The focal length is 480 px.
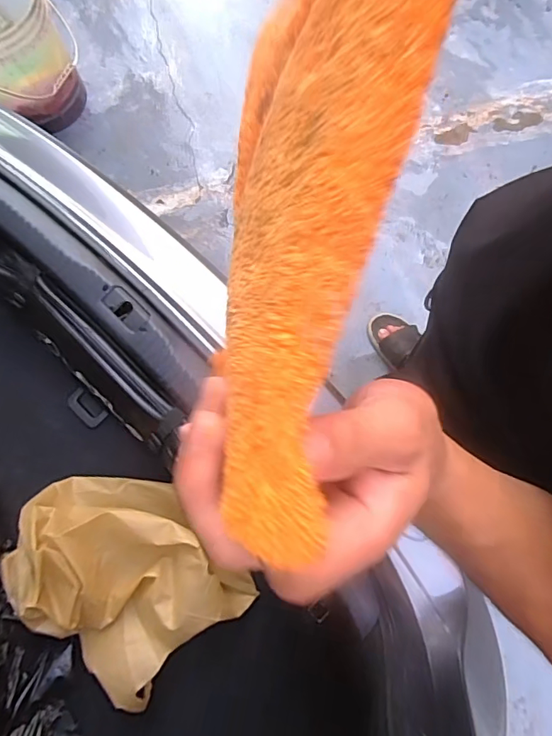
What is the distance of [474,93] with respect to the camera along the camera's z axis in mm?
1391

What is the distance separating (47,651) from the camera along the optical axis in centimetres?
78.0

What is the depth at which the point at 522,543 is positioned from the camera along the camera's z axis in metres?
0.280

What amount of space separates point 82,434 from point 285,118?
72.0cm

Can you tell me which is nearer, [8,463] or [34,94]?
[8,463]

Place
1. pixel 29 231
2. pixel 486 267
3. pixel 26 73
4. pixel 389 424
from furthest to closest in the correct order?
pixel 26 73 > pixel 29 231 > pixel 486 267 > pixel 389 424

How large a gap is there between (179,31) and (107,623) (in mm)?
1592

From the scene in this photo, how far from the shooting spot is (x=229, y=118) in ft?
4.646

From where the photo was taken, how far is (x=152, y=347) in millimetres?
667

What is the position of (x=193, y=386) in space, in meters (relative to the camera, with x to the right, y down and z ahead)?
(-0.111, 0.018, 0.660)

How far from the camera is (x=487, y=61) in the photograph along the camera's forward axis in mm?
1396

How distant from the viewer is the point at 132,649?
71.6 centimetres

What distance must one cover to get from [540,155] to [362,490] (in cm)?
156.7

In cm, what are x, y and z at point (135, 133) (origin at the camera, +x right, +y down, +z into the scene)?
(-41.9, -70.8, 136.9)

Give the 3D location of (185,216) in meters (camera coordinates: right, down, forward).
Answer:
(-0.258, -0.443, 1.346)

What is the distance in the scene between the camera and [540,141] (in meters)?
1.386

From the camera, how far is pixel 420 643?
0.616 meters

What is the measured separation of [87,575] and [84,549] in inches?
1.27

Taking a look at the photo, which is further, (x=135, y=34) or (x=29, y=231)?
(x=135, y=34)

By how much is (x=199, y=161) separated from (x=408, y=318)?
76.1 cm

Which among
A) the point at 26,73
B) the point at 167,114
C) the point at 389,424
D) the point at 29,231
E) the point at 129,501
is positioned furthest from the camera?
the point at 167,114

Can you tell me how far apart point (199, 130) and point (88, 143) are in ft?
1.134

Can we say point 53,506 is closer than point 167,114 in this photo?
Yes
